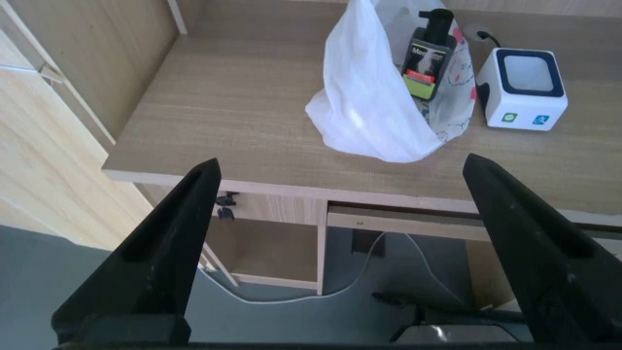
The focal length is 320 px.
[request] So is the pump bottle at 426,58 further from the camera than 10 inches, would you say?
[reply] yep
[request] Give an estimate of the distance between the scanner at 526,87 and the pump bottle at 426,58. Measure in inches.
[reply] 5.8 inches
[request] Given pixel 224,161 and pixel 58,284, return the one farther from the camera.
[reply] pixel 58,284
